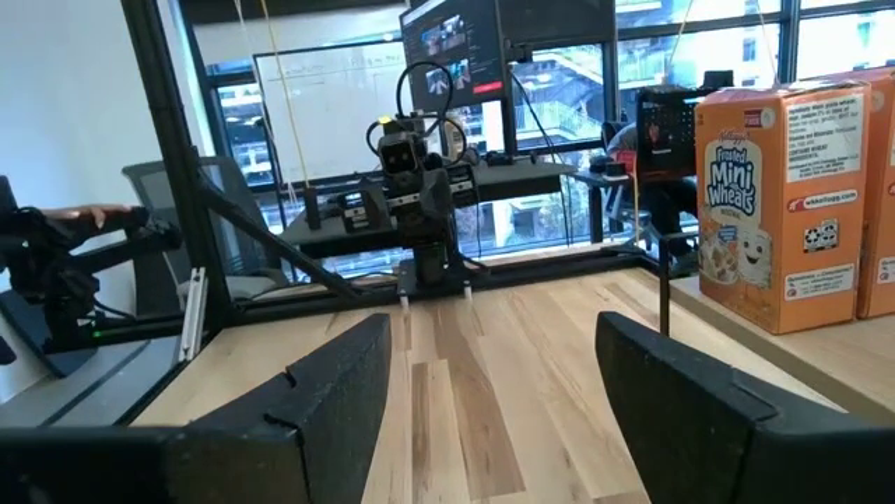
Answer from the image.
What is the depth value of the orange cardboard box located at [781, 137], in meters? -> 0.208
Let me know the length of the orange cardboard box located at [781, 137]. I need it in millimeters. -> 121
